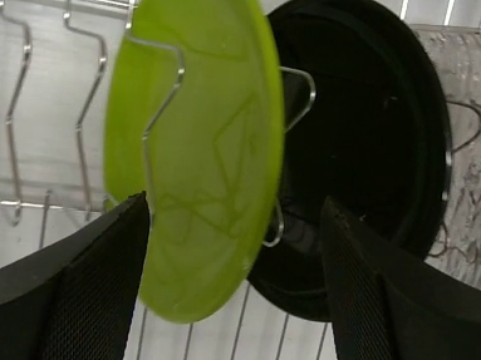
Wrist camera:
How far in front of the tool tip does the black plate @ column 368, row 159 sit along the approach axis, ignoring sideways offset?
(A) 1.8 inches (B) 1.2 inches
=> (A)
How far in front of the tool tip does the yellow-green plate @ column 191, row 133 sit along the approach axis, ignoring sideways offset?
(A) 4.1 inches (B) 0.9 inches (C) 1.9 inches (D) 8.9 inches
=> (C)
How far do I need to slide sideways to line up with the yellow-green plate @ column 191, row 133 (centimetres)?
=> 1.9 centimetres to the left
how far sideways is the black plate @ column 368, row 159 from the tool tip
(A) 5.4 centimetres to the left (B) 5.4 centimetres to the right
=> (B)
